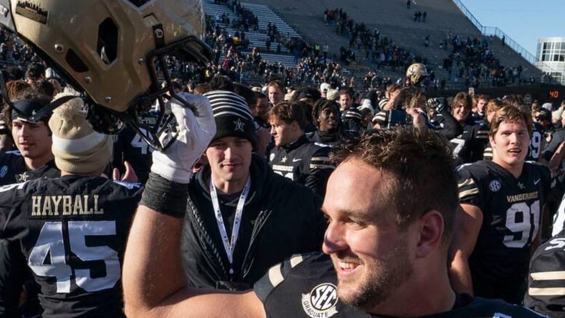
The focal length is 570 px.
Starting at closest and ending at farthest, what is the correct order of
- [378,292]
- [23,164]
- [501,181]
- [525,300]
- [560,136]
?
[378,292] → [525,300] → [501,181] → [23,164] → [560,136]

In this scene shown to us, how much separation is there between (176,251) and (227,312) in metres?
0.29

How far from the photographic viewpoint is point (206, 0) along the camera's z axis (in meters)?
44.6

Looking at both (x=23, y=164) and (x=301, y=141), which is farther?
(x=301, y=141)

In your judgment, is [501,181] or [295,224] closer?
[295,224]

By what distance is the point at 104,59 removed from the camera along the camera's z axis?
1.65 meters

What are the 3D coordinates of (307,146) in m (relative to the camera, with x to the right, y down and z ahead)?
(0.26, -0.12, 5.79)

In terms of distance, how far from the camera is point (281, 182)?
9.98 feet

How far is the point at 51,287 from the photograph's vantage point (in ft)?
10.0

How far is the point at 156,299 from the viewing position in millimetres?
1977

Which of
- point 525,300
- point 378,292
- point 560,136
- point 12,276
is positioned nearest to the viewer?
point 378,292

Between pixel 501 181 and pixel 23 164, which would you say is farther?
pixel 23 164

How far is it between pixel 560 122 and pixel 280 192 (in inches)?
510

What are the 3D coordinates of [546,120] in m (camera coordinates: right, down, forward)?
(5.67, -0.84, 11.85)

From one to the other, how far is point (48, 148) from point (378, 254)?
3.24 m

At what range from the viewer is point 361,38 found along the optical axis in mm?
47026

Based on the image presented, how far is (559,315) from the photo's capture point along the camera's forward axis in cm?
241

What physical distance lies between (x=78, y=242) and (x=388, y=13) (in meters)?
54.6

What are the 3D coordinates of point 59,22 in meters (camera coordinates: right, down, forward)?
(-0.60, -0.37, 1.64)

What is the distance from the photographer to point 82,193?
3.02 meters

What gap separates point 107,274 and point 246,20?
41621mm

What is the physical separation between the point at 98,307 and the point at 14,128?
5.76 ft

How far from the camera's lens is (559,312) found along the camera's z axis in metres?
2.42
